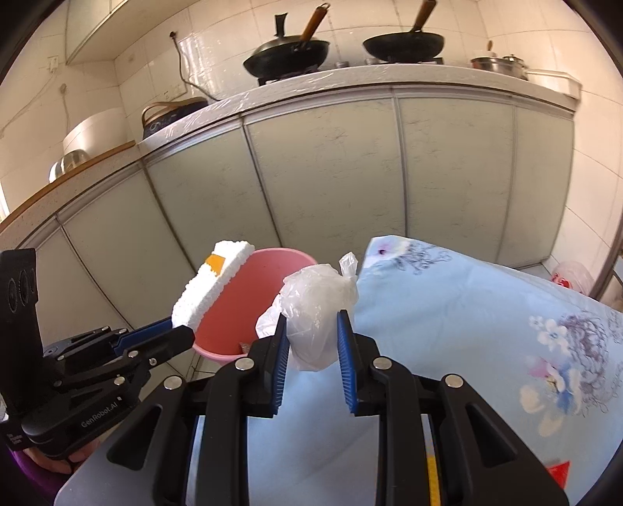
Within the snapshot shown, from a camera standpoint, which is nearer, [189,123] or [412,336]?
[412,336]

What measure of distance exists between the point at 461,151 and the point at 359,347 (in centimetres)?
67.3

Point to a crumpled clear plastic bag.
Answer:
[315,308]

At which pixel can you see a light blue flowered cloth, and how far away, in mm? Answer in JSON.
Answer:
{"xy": [467, 311], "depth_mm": 234}

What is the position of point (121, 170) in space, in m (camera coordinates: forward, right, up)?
(0.504, -0.560, 0.255)

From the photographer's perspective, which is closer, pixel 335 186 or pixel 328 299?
pixel 328 299

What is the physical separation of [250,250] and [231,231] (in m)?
0.597

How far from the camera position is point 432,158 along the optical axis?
1.813ft

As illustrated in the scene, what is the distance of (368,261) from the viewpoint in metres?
0.363

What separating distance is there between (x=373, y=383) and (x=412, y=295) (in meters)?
0.230

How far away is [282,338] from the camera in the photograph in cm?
9.9

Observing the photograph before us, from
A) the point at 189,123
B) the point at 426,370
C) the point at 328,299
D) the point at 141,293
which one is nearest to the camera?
the point at 328,299

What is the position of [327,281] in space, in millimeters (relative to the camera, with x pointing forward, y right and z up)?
(125, 8, -13)

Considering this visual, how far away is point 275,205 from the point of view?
676 millimetres

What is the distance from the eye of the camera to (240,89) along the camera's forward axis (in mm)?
908

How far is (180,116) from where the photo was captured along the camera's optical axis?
0.648 m

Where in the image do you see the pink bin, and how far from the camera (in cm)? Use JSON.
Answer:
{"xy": [249, 311], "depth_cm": 45.6}

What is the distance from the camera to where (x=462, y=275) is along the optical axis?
0.891ft

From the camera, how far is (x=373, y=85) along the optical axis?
455mm

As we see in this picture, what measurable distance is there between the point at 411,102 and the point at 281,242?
559mm
